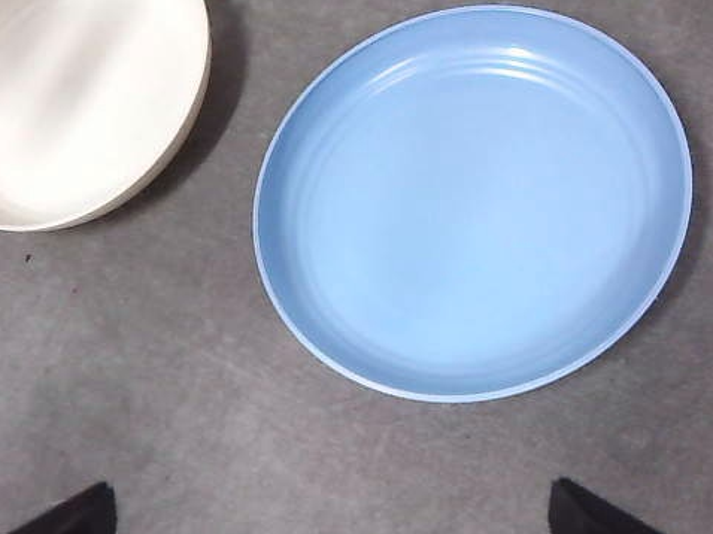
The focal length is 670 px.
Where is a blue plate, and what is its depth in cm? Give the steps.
Location: (475, 194)
Edges: (255, 203), (689, 203)
Apparent size = 689 − 255 = 434 px
Physical size ≈ 19.9 cm
Distance = focal length × physical size / apparent size = 670 × 19.9 / 434 = 30.7 cm
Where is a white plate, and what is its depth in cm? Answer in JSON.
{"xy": [63, 96], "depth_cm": 41.8}
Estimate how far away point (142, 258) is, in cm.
38.4
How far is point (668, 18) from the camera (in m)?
0.338
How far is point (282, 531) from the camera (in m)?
0.319
